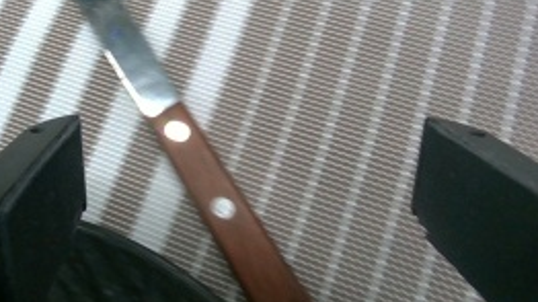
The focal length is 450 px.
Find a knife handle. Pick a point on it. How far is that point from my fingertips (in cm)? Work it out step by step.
Where the fingertips would meet: at (244, 140), depth ≈ 11.2 cm
Knife handle: at (278, 294), depth ≈ 12.8 cm
Ahead = object depth − fingertip depth = 12.8 − 11.2 = 1.6 cm
Right of the fingertips ≈ 1.1 cm
Down from the fingertips ≈ 4.5 cm
Straight-line distance = √(ahead² + right² + down²) = √(1.6² + 1.1² + 4.5²) = 4.9 cm
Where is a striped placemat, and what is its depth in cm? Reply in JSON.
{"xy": [352, 3], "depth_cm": 15.5}
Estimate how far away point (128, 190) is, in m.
0.146
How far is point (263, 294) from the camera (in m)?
0.128
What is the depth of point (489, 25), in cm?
14.7
